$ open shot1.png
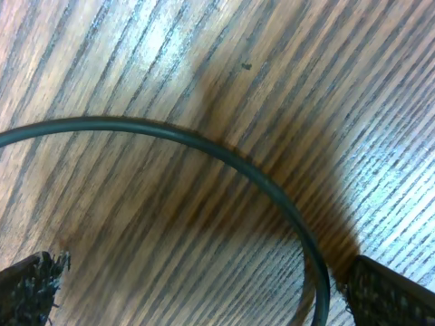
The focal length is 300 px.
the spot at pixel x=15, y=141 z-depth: 9.1 centimeters
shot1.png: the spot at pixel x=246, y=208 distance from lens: 9.4 centimeters
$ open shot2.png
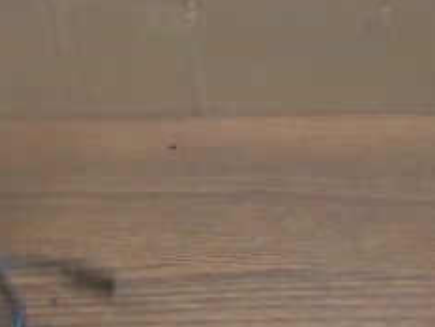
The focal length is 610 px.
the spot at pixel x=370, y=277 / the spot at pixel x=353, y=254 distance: 2.6 centimeters
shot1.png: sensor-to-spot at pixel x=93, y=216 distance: 9.8 centimeters
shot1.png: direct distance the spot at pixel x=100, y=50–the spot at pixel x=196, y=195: 5.1 centimeters
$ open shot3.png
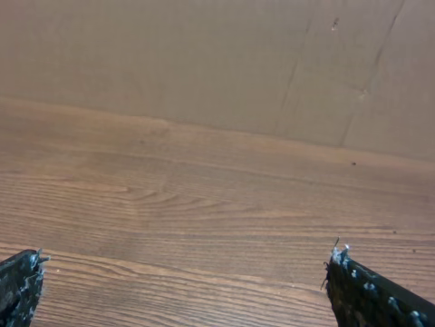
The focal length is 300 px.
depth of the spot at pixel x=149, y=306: 25.4 centimeters
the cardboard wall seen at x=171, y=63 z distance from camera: 56.4 centimeters
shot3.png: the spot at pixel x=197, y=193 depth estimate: 41.1 centimeters
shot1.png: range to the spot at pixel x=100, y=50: 8.2 centimeters
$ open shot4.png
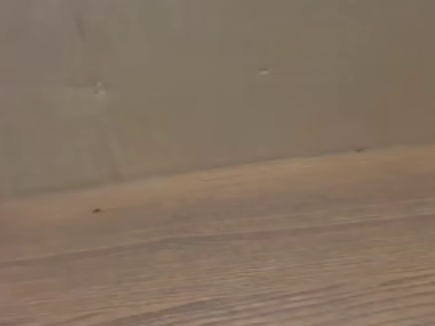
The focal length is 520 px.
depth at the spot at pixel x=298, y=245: 45.7 centimeters
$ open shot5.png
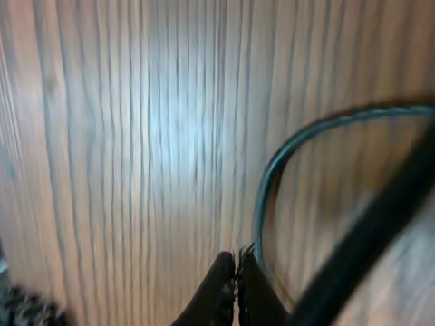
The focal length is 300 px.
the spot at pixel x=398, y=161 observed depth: 9.4 centimeters
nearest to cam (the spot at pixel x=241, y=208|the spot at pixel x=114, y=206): The spot at pixel x=241, y=208
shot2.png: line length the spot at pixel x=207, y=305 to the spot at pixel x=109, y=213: 14.7 centimeters
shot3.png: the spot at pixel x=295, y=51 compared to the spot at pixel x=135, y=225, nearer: The spot at pixel x=135, y=225
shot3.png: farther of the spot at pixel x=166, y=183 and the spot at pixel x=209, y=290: The spot at pixel x=166, y=183
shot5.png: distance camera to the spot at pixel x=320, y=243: 11.6 centimeters
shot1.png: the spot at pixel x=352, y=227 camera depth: 9.4 centimeters
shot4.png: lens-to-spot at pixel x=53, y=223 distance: 58.3 centimeters
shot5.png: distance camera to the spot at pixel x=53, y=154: 17.3 centimeters
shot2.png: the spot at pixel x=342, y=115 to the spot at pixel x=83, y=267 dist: 31.6 centimeters
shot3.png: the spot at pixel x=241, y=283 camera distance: 29.7 centimeters
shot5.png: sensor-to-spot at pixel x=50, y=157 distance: 17.6 centimeters
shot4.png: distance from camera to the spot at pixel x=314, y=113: 61.2 centimeters
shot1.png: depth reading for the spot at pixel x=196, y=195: 9.4 centimeters
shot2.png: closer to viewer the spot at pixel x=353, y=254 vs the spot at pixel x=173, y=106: The spot at pixel x=353, y=254
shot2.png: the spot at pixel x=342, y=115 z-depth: 62.7 centimeters
